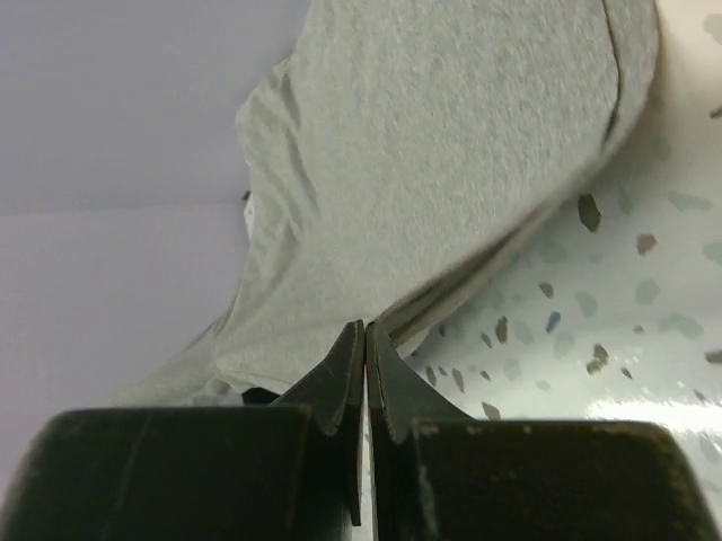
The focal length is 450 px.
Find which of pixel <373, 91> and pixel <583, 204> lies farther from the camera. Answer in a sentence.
Seen from the camera, of pixel <373, 91> and pixel <583, 204> the further one is pixel <373, 91>.
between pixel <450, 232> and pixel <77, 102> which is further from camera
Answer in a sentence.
Between pixel <450, 232> and pixel <77, 102>, the greater distance from the camera belongs to pixel <77, 102>.
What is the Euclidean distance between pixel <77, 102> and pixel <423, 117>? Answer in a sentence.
The Euclidean distance from pixel <77, 102> to pixel <423, 117> measures 490 millimetres.
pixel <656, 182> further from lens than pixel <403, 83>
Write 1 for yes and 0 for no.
0
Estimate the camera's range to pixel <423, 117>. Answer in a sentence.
From where the picture was taken, pixel <423, 117> is about 333 millimetres away.
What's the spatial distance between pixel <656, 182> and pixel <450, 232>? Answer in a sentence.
Taking depth into account, pixel <656, 182> and pixel <450, 232> are 137 millimetres apart.
